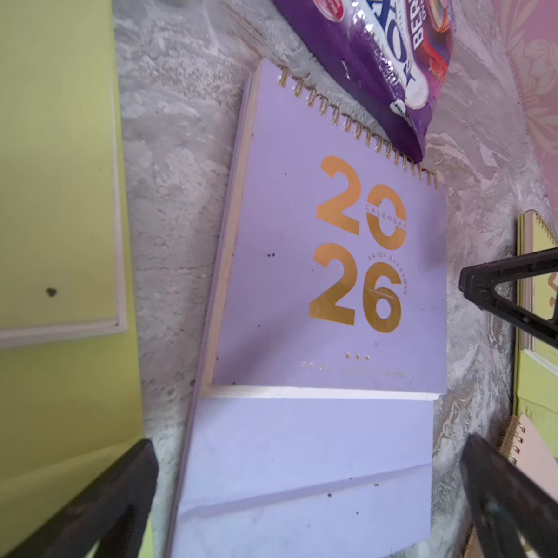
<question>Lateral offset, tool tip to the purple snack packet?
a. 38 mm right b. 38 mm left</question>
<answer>a</answer>
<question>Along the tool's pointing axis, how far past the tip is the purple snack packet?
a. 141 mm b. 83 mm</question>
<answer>a</answer>
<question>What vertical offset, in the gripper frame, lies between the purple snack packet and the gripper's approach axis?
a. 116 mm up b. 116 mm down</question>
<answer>a</answer>
